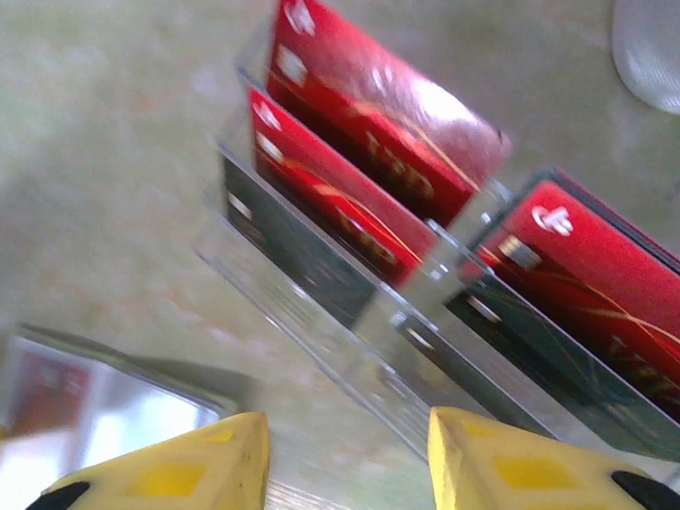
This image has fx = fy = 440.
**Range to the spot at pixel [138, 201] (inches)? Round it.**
The depth of the spot at pixel [138, 201] is 10 in.

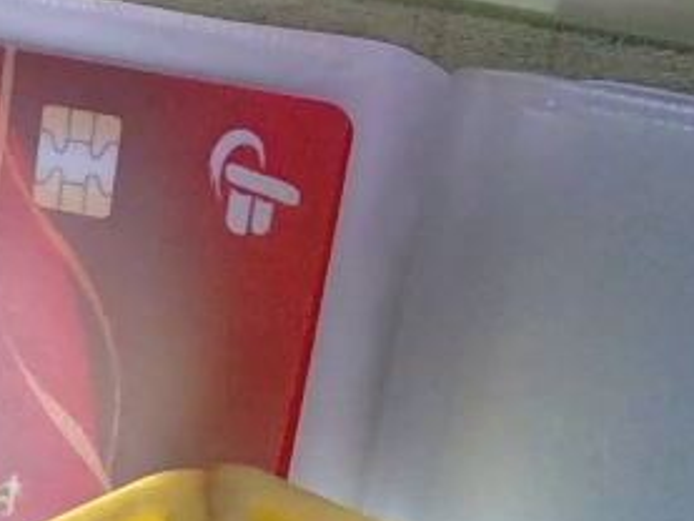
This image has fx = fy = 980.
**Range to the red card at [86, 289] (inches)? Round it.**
The depth of the red card at [86, 289] is 4 in.

